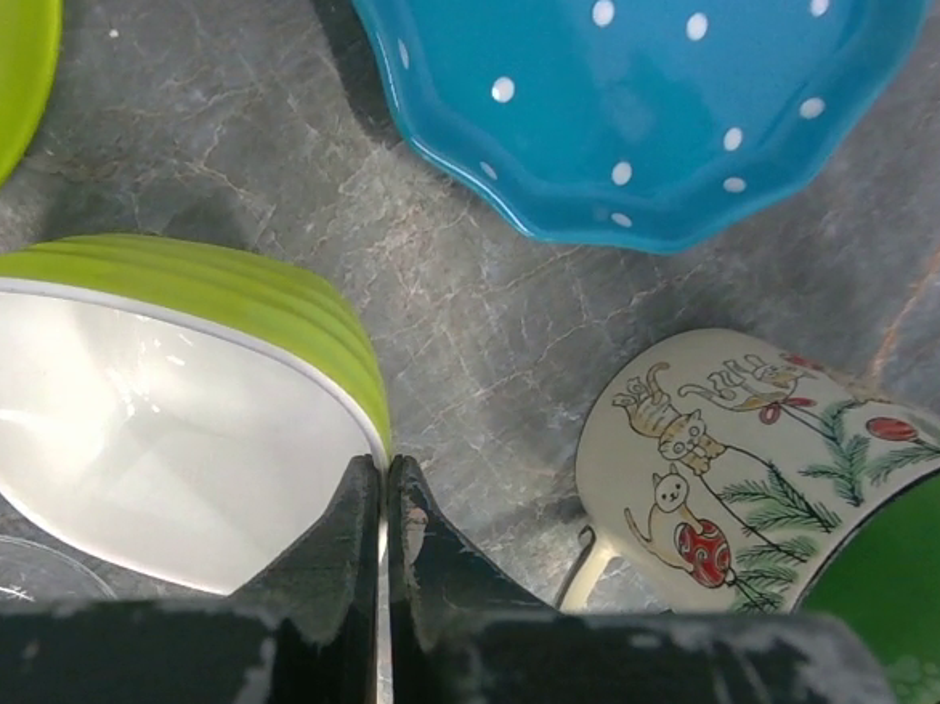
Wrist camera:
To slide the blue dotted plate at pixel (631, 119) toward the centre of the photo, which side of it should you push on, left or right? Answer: right
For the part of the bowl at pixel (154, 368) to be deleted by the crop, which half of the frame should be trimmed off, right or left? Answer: left
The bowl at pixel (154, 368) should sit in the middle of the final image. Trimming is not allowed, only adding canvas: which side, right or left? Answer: left
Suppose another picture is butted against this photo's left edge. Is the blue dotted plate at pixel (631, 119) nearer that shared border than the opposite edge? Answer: no
